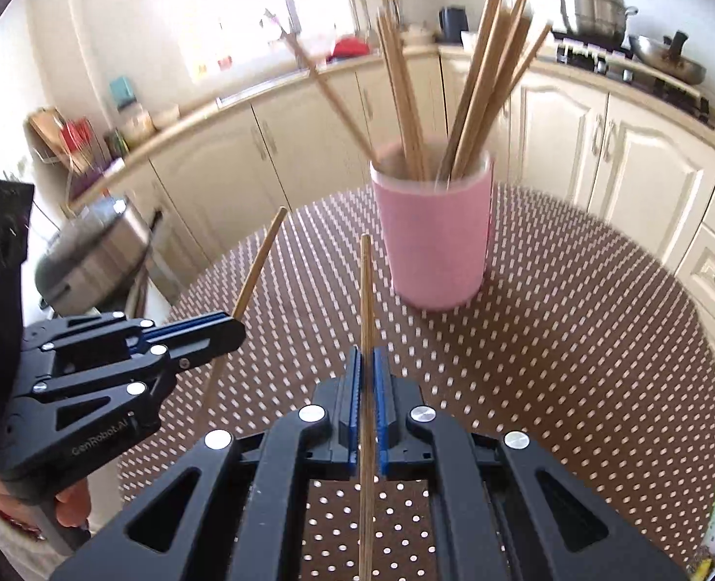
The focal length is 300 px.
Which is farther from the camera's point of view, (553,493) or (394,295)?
(394,295)

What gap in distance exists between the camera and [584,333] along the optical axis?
181 millimetres

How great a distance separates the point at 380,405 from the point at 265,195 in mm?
1214

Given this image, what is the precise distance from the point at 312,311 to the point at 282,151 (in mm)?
1020

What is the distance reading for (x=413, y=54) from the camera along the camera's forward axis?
38.91 inches

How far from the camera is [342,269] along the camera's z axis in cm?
28.4

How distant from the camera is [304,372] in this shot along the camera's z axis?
220 mm

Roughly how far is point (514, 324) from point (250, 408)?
0.210 meters

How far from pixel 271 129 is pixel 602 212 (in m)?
1.223

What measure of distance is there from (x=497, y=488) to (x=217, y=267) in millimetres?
346

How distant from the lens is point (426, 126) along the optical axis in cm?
127.3

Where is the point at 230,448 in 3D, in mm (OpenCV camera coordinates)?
(-34, 42, 67)

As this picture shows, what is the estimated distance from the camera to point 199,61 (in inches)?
40.56

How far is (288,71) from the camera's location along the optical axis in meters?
1.259

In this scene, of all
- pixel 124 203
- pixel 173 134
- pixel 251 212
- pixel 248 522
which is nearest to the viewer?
pixel 248 522

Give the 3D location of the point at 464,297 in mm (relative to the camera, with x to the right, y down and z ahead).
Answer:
(83, 6, 225)

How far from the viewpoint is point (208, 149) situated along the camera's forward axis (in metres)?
0.917

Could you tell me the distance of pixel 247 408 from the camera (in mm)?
209

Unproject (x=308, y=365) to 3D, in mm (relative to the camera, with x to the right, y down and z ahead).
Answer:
(-37, 57, 224)

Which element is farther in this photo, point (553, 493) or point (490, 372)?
point (490, 372)

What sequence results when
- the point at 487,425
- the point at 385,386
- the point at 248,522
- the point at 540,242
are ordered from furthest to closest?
1. the point at 540,242
2. the point at 487,425
3. the point at 385,386
4. the point at 248,522

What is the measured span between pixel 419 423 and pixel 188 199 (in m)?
1.197

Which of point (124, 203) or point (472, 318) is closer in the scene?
point (472, 318)
